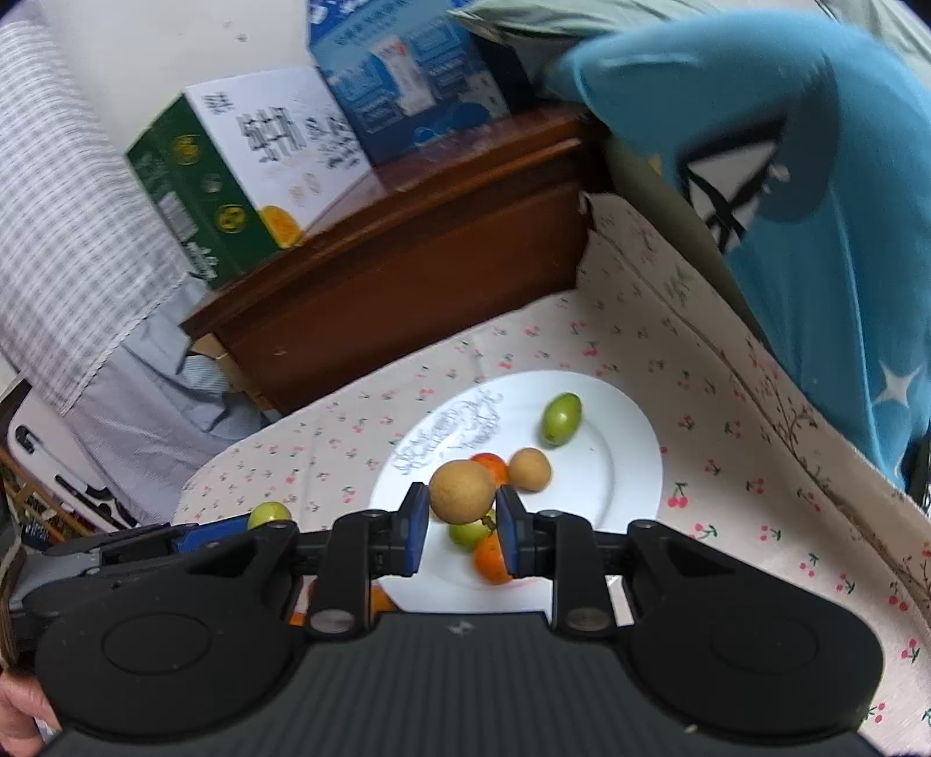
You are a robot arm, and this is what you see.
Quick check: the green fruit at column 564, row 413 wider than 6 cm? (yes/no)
No
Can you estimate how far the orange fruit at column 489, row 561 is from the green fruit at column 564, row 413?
About 10.8 cm, straight-line.
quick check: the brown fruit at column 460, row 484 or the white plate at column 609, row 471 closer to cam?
That would be the brown fruit.
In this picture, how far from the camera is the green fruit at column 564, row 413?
28.0 cm.
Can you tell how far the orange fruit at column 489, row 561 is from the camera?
Maybe 22.7 cm.
